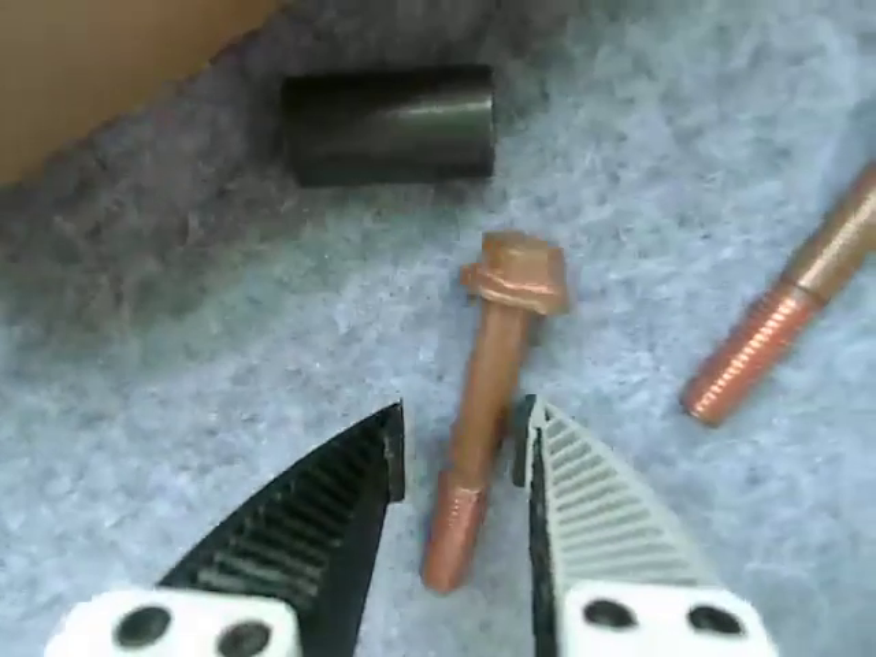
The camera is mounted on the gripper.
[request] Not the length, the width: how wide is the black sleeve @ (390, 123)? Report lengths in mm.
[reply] Approximately 16 millimeters
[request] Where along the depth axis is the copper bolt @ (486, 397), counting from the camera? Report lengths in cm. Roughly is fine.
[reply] Approximately 11 centimeters
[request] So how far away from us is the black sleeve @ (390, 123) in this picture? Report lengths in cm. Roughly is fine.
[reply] Approximately 9 centimeters
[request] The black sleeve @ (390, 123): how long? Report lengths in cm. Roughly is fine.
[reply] Approximately 3 centimeters
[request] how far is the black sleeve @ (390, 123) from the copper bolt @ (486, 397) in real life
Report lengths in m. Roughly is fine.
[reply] Approximately 0.05 meters
